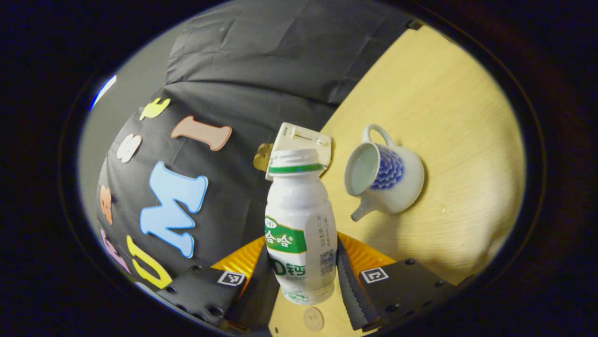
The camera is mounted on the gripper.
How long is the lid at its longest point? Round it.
close to 3 cm
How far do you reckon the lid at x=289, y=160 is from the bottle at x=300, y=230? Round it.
It comes to 5 cm.
